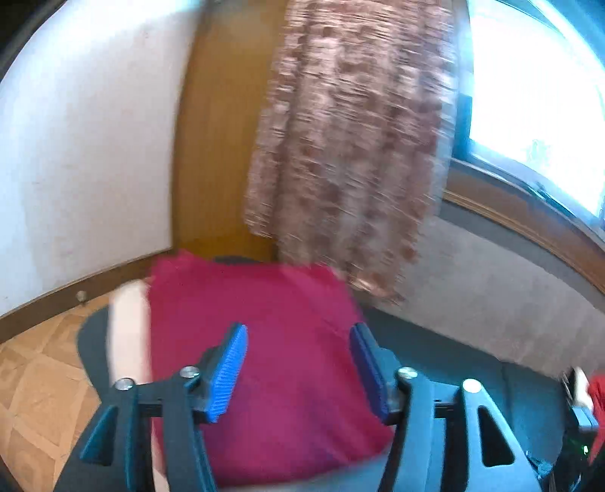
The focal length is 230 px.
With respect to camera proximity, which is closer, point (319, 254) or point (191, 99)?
point (319, 254)

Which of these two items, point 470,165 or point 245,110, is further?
point 245,110

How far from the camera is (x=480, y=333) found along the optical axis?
0.588 meters

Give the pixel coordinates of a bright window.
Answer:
(537,97)

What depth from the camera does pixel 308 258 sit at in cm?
66.6

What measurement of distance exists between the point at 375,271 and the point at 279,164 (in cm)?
40.1

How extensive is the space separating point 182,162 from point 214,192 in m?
0.366

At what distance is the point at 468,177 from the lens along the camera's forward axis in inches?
19.94

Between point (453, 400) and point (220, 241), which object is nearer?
point (453, 400)

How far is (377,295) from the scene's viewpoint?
2.010 feet

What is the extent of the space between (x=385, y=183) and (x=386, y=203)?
0.048m

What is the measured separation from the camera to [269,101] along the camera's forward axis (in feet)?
2.004

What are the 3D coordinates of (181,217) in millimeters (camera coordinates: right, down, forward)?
(-764, -298, 1384)

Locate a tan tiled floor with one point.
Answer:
[38, 382]

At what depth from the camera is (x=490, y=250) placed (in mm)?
522

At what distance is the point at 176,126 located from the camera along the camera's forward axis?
3.811 feet

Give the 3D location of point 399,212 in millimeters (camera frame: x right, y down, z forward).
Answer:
(242, -119, 520)

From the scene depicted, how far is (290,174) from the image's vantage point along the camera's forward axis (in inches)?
23.97

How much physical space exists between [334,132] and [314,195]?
177 millimetres

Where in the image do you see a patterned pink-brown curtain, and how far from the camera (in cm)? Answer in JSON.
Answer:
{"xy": [348, 150], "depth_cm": 52.2}
